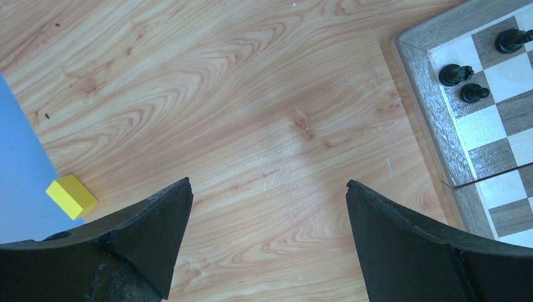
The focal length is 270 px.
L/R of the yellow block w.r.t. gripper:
left
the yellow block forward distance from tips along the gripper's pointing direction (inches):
3.5
